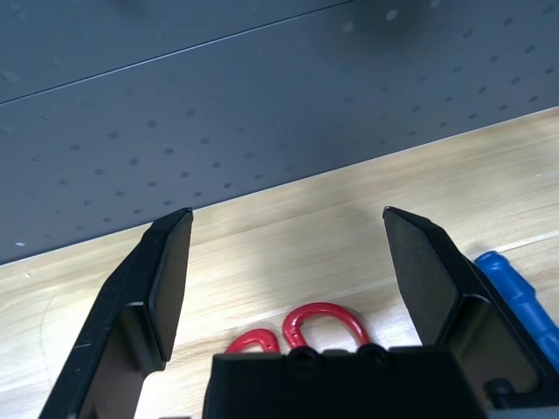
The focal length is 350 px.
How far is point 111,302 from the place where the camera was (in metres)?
0.078

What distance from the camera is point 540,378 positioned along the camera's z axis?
0.211 feet

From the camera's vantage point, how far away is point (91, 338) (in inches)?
2.76

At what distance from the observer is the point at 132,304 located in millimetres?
78

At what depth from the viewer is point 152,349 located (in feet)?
0.286

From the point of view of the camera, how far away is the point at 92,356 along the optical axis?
66mm

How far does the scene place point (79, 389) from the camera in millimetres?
61

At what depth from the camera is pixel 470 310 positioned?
0.267 ft
